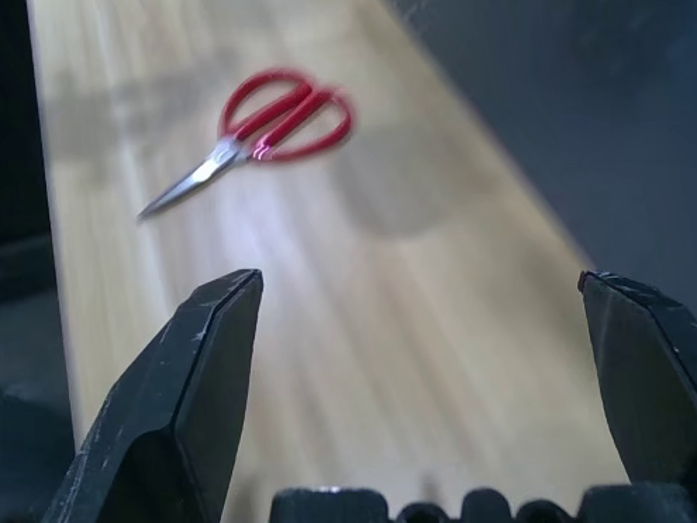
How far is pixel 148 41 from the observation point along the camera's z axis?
45.2cm

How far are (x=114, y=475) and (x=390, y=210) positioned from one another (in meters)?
0.295

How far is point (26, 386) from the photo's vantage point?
35.93 inches

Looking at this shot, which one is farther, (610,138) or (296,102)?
(296,102)

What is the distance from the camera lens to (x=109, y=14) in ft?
1.551

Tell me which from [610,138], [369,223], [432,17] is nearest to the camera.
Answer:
[610,138]

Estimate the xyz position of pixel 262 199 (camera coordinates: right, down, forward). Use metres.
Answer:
(-0.054, -0.040, 0.359)

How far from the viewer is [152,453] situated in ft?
0.268

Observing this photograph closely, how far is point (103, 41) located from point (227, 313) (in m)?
0.423

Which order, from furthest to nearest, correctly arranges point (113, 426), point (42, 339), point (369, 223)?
point (42, 339) > point (369, 223) > point (113, 426)

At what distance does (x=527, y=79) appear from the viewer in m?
0.338

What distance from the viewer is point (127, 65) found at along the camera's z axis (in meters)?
0.433

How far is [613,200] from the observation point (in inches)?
11.55

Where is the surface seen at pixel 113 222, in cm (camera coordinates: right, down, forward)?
(-14.1, -2.4, 34.2)

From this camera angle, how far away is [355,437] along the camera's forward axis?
26.7 centimetres

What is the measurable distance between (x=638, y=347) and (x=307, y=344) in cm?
21.6

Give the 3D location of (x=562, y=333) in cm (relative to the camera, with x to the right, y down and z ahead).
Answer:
(11.9, 4.0, 30.4)

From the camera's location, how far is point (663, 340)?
8.8cm

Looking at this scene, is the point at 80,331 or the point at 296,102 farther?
the point at 296,102

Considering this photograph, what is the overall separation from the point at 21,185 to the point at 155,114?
70.0 centimetres

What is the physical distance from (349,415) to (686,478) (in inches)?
8.07

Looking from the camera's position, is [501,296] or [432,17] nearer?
[501,296]

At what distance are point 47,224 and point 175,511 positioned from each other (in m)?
1.110
